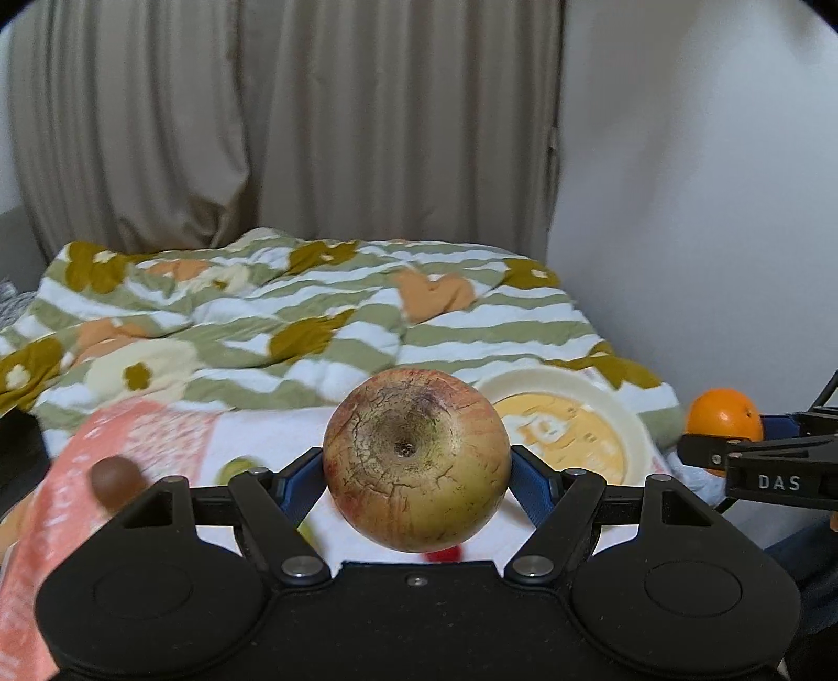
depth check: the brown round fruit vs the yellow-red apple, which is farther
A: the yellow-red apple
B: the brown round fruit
B: the brown round fruit

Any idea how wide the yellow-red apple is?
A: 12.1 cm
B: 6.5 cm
B: 6.5 cm

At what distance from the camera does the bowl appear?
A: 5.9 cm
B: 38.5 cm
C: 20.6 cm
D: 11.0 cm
B: 38.5 cm

